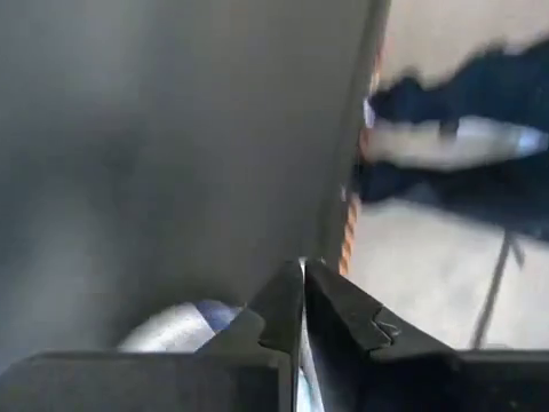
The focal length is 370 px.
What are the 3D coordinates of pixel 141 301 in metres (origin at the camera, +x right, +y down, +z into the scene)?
(-0.059, 0.042, 0.162)

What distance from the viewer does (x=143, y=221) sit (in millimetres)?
157

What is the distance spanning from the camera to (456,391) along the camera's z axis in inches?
1.41

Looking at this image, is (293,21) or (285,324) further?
(293,21)

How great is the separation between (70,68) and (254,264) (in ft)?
0.377

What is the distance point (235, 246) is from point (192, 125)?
6.0cm

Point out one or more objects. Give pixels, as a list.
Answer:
- partly hidden tin (175, 326)

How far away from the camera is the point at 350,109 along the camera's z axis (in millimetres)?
194

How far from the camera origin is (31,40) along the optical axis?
0.128m

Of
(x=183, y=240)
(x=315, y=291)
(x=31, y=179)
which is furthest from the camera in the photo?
(x=183, y=240)

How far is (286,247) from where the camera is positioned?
0.192 metres

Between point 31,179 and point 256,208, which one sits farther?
point 256,208

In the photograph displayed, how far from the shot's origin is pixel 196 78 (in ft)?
0.512

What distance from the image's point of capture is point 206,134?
162mm

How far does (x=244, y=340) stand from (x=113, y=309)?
0.118m

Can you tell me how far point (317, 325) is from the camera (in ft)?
0.284

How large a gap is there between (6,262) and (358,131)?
17.0 centimetres

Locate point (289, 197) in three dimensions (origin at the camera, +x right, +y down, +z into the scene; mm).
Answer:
(8, -4, 187)
